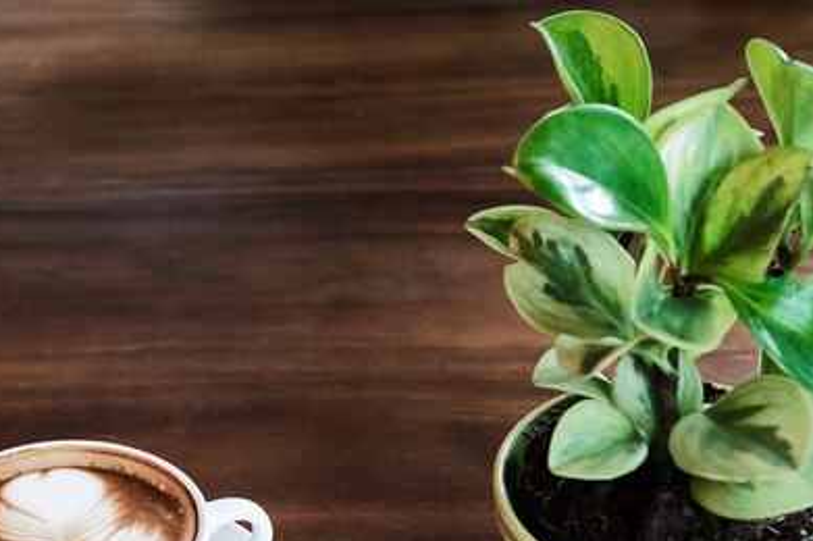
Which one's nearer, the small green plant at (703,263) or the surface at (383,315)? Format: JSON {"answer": "small green plant at (703,263)"}
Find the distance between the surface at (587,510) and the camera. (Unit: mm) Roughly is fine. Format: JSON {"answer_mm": 675}
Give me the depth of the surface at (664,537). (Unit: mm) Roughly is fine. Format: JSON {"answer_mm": 662}
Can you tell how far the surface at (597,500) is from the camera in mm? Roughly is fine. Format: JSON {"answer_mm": 675}
